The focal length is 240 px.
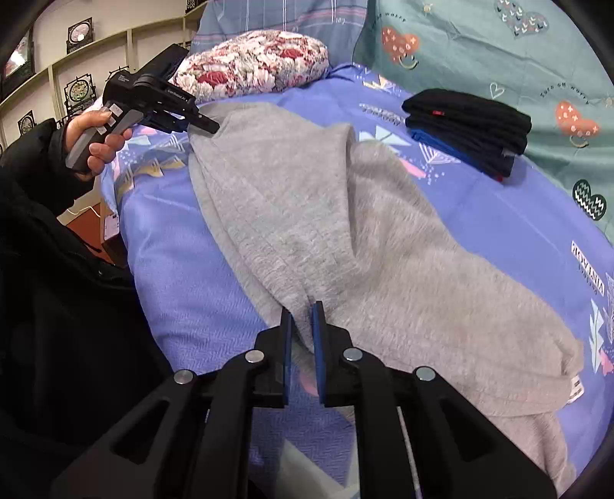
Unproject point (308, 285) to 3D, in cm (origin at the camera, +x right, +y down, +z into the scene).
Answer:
(0.3, 2.1, 14.7)

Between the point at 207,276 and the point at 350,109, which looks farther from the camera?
the point at 350,109

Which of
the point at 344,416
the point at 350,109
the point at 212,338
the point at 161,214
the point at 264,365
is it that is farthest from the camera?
the point at 350,109

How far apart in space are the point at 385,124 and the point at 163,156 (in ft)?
1.371

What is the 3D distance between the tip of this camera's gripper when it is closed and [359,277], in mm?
46

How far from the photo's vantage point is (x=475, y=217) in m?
0.255

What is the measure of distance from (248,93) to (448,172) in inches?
22.42

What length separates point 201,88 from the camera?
1.573ft

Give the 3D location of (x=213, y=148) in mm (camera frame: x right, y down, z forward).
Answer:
(-104, -119, 242)

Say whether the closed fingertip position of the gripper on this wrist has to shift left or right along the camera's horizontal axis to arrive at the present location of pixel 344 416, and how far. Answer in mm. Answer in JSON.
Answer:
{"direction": "right", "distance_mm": 21}

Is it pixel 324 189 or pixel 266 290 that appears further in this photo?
pixel 324 189

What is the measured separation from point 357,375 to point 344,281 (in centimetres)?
8.4

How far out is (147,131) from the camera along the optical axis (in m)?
0.404

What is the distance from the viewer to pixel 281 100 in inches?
20.16

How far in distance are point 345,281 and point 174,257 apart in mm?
134

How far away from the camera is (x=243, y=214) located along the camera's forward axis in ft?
0.581

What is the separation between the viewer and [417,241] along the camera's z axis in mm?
181

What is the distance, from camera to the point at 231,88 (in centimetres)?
52.2

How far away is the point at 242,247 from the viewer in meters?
0.161

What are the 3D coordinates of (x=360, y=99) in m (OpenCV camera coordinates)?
(0.146, -0.391, 0.510)

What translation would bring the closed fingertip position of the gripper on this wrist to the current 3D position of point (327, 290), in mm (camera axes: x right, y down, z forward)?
(13, -12, 18)

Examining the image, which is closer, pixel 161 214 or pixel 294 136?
pixel 161 214

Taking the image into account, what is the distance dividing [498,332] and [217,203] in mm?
257

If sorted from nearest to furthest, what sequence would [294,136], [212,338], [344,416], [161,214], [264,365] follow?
[264,365] → [344,416] → [212,338] → [161,214] → [294,136]

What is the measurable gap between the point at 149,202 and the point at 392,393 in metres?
0.271

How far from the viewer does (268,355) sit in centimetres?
8.2

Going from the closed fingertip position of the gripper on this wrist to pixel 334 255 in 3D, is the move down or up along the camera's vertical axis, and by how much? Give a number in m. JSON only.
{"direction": "up", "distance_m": 0.033}
